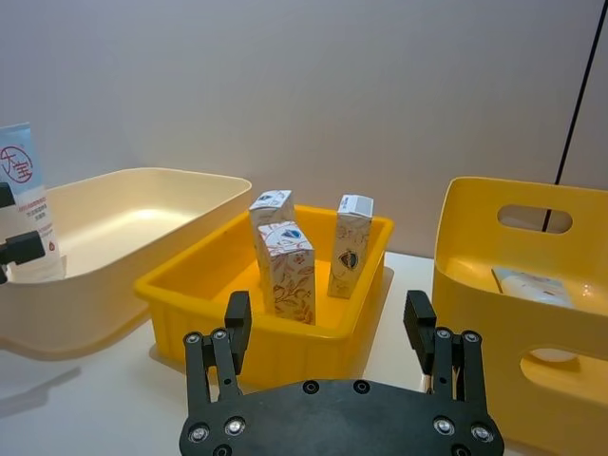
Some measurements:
The true width of the carton located at (355,211) is 0.03 metres.
At full length, the carton located at (355,211) measures close to 0.11 metres.
